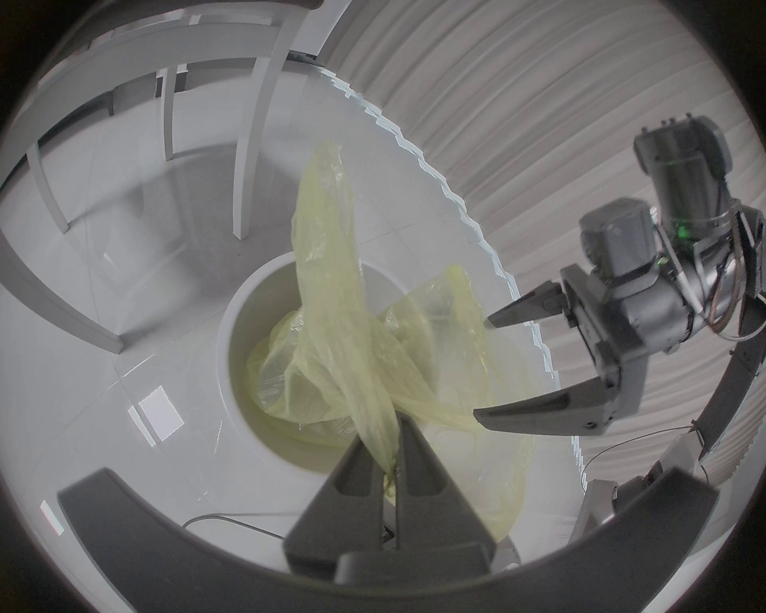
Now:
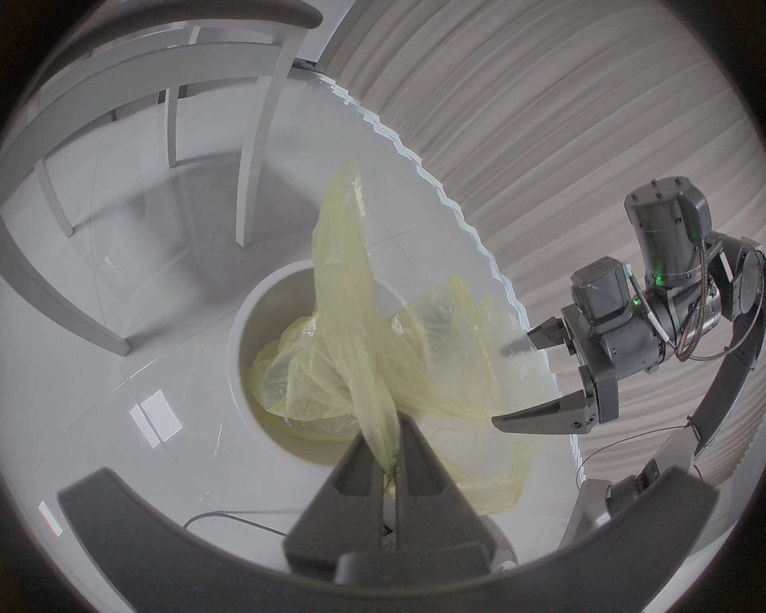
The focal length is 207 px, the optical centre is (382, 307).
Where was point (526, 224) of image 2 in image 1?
[531, 219]
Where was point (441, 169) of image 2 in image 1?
[445, 163]
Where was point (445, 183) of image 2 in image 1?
[448, 177]
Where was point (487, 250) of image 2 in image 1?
[490, 246]
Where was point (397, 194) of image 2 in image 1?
[399, 188]
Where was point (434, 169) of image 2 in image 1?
[437, 163]
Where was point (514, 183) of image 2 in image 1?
[518, 177]
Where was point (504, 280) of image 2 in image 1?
[507, 277]
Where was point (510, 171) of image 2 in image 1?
[514, 166]
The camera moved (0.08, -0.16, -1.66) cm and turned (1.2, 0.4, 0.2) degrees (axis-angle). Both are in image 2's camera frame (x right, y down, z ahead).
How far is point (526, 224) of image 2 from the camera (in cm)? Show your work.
Same point in image 1: (531, 219)
Lens distortion: too large to triangulate
Depth ≈ 94.6 cm
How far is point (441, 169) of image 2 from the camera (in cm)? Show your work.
Same point in image 1: (445, 163)
Lens distortion: too large to triangulate
Depth ≈ 110.3 cm
